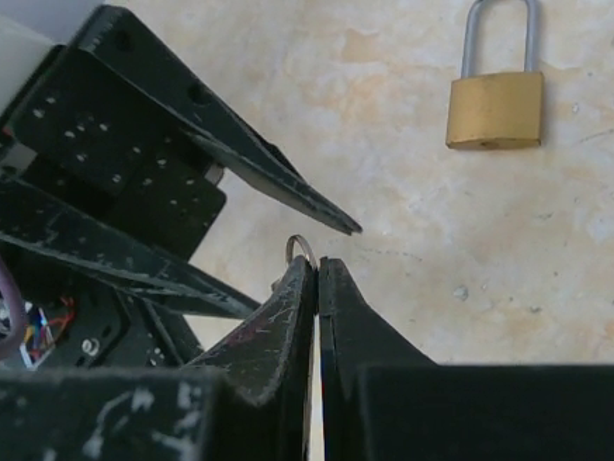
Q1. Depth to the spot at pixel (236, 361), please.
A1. 8.2 centimetres

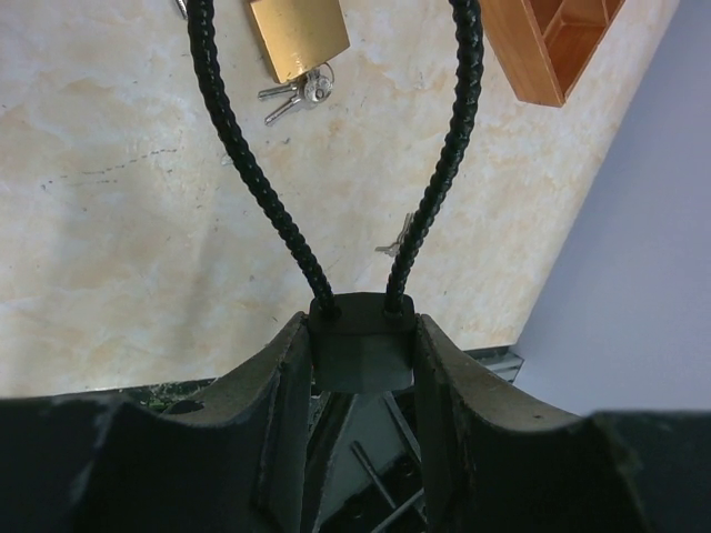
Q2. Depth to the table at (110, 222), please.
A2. 23.9 centimetres

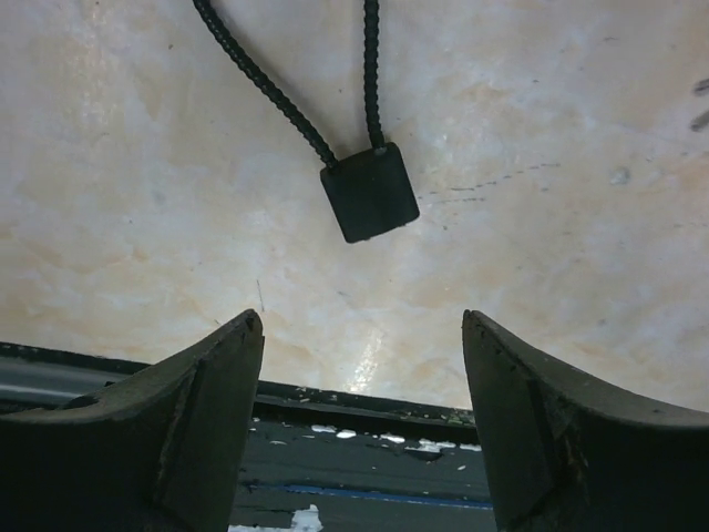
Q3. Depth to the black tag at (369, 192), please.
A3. 17.1 centimetres

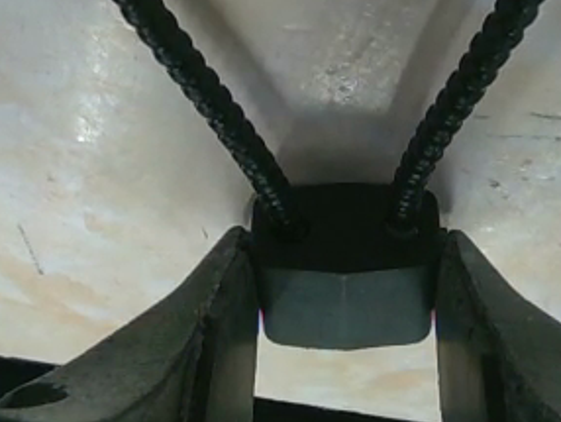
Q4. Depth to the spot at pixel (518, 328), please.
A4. 9.5 centimetres

